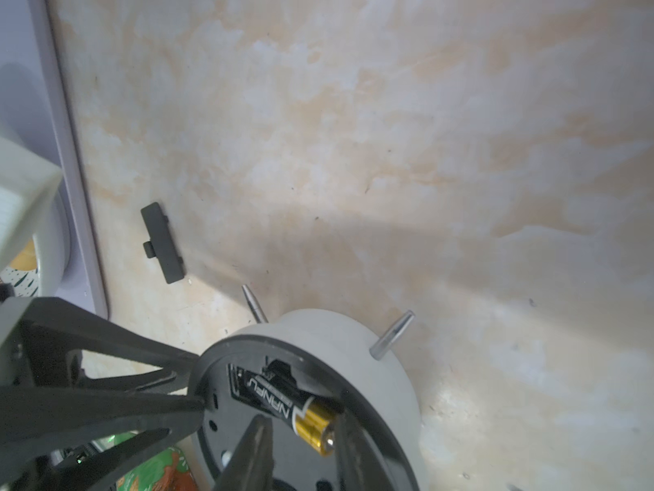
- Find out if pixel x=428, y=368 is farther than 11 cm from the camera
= Yes.
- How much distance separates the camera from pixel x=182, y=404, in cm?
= 11.0
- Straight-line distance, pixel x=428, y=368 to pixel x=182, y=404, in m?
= 0.114
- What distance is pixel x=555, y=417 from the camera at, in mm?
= 118
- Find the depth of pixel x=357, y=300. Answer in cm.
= 14.6
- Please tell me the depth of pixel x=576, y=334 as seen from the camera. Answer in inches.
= 4.4
